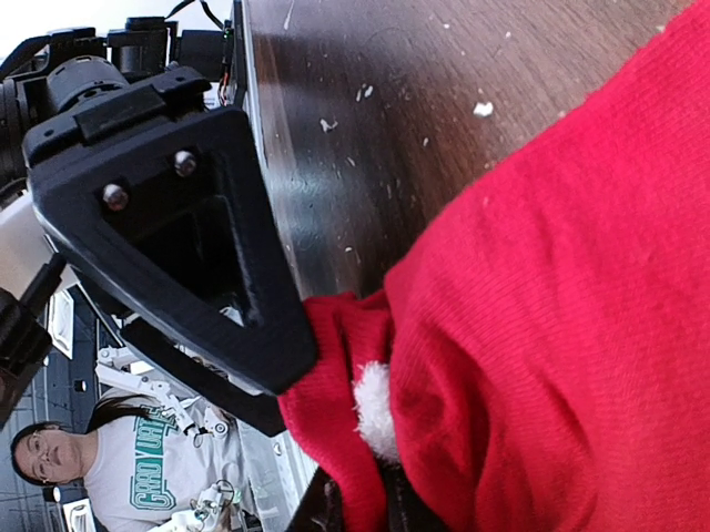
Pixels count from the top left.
The range from the camera to the spot at <279, 501> is 30.9 centimeters.
The depth at the spot at <152, 21> is 28.9 centimeters.
Between the spot at <421, 339> and the spot at <386, 99>, the more distant from the lens is the spot at <386, 99>.
Depth comparison of the spot at <454, 483> and the spot at <279, 48>: the farther is the spot at <279, 48>.
The spot at <250, 218> sits 8.8 centimeters from the camera.
The distance separating the spot at <279, 501> and the spot at <250, 218> is roughly 33.1 centimeters.
